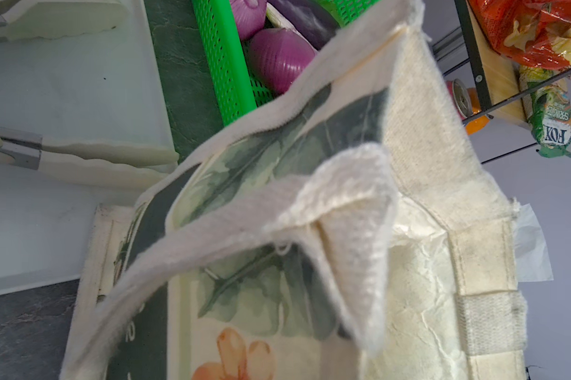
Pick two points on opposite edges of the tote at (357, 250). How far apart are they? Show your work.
Physical span: about 29.9 cm
Edge pixels: (89, 250), (513, 250)
Apparent span = 513 - 89 = 424 px
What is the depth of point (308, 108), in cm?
9.3
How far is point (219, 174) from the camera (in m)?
0.123
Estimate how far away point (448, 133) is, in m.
0.117
